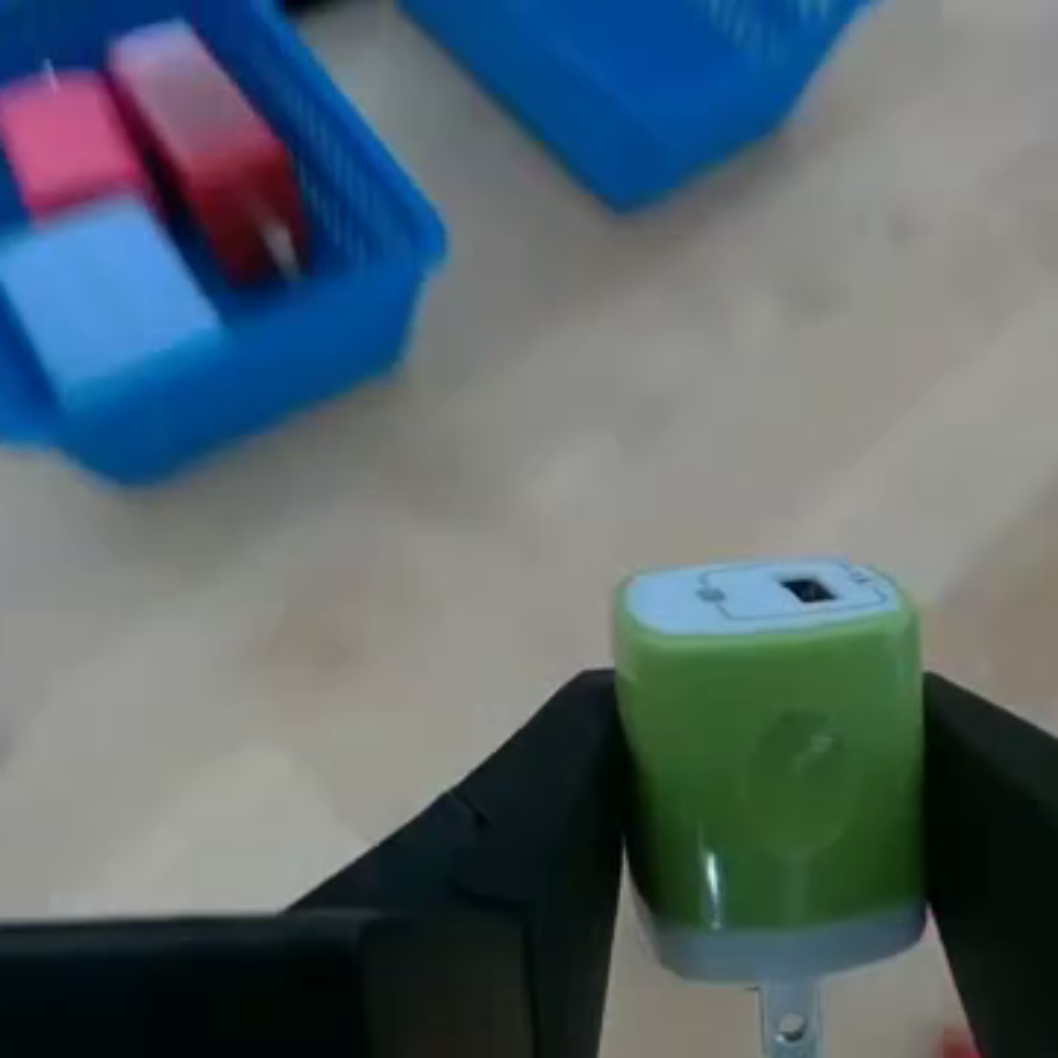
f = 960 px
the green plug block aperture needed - 3 cm
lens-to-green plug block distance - 8 cm
